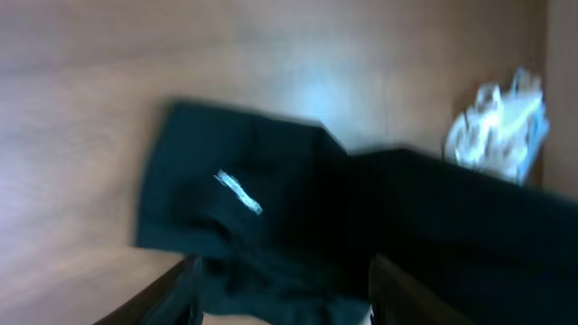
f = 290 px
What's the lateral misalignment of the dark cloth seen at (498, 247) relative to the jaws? 15.9 cm to the right
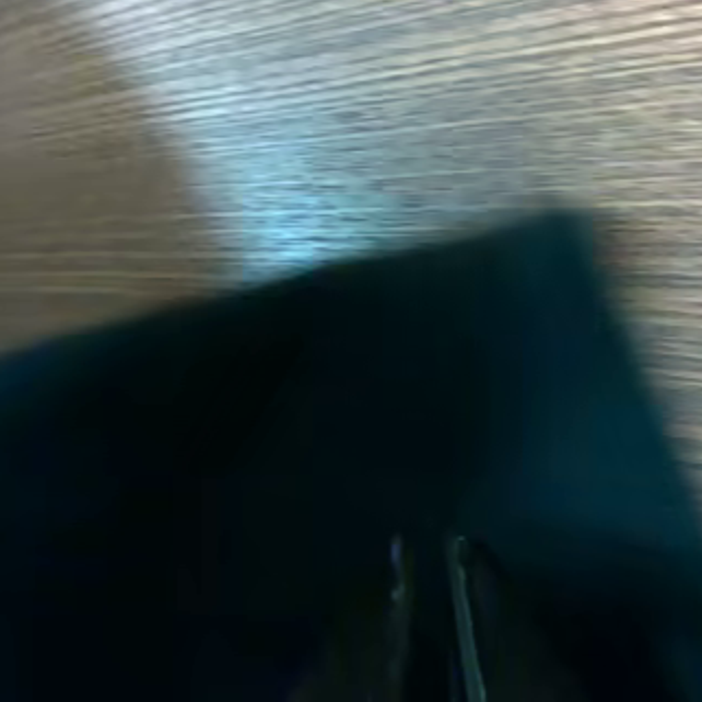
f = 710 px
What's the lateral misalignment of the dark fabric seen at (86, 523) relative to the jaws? 8.0 cm to the left
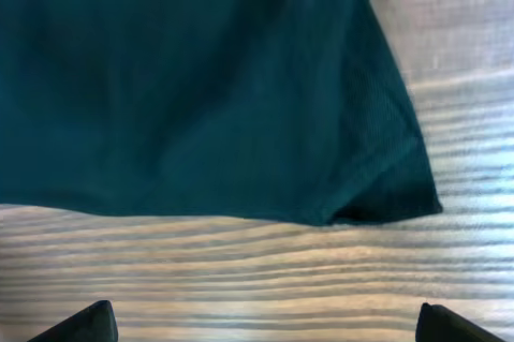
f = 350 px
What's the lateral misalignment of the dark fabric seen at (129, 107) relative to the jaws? 6.3 cm to the left
